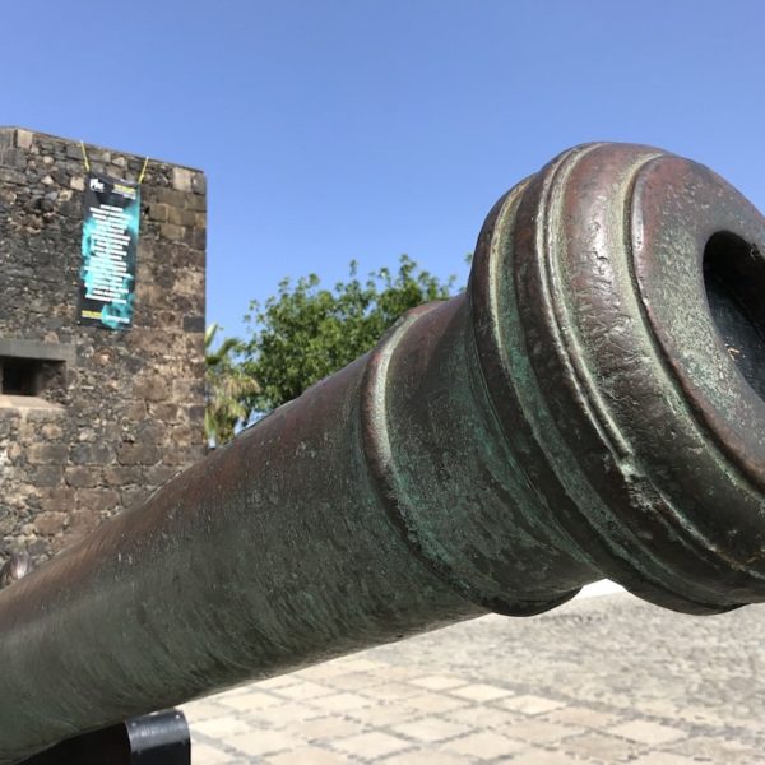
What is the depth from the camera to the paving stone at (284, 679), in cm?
596.1
